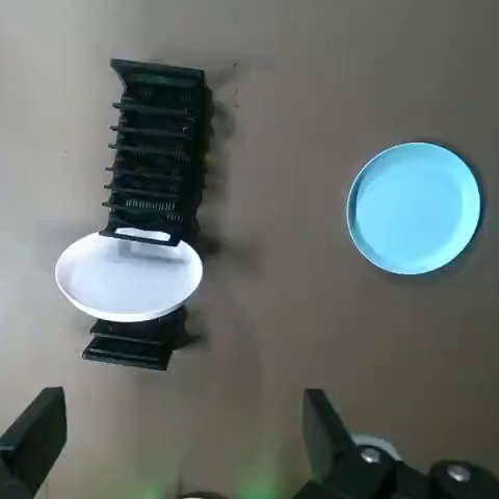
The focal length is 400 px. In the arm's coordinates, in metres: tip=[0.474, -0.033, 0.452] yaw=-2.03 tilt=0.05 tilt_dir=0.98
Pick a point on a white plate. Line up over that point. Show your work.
White plate: at (116, 280)
Spot straight below the gripper: (220, 255)
Error right in the picture: about -0.132 m
Error up in the picture: about -0.023 m
Picture right, in the arm's axes = (cos(yaw), sin(yaw)) = (cos(-2.03), sin(-2.03)) = (-0.443, -0.896)
Picture up, in the arm's axes = (-sin(yaw), cos(yaw)) = (0.896, -0.443)
Move = error right * picture right + error up * picture up = -0.132 * (-0.443, -0.896) + (-0.023) * (0.896, -0.443) = (0.038, 0.128) m
Goal = tip + move = (0.474, -0.033) + (0.038, 0.128) = (0.512, 0.095) m
Length of the move = sqrt(0.038^2 + 0.128^2) = 0.134 m
Lined up to begin with (within 0.02 m)? 0.134 >= 0.02, so no
